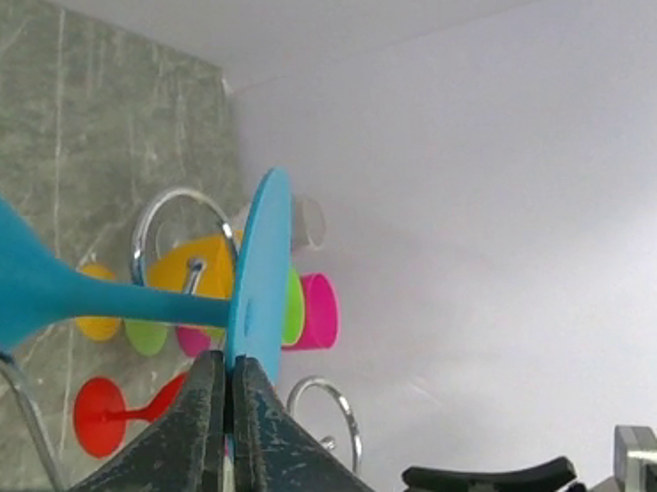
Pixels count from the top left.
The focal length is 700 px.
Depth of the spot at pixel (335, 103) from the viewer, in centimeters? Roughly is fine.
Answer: Around 97 centimeters
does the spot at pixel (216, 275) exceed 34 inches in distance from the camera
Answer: Nope
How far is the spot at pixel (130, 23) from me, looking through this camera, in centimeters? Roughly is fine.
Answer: Around 76 centimeters
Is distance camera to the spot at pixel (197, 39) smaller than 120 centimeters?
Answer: Yep
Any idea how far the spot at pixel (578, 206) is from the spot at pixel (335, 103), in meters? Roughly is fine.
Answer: Around 0.34 meters
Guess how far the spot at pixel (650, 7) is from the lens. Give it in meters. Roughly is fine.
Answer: Around 0.84 meters
